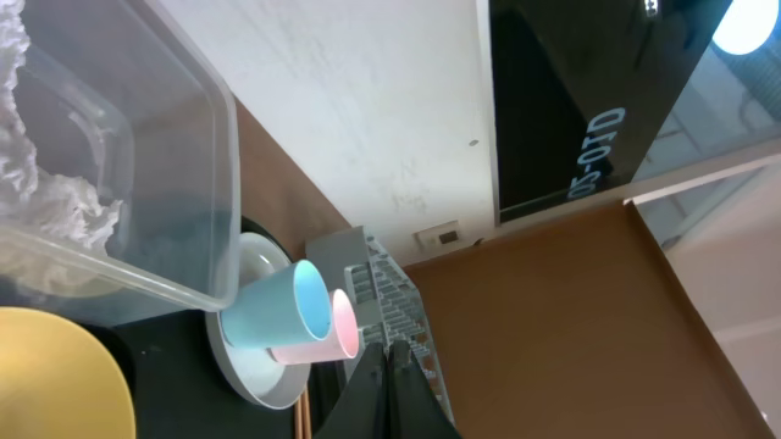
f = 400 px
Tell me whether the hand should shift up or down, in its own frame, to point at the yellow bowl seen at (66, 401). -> It's down.
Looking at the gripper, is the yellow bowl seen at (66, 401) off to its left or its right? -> Should be left.
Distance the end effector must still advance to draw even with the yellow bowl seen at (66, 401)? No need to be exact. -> 6 centimeters ahead.
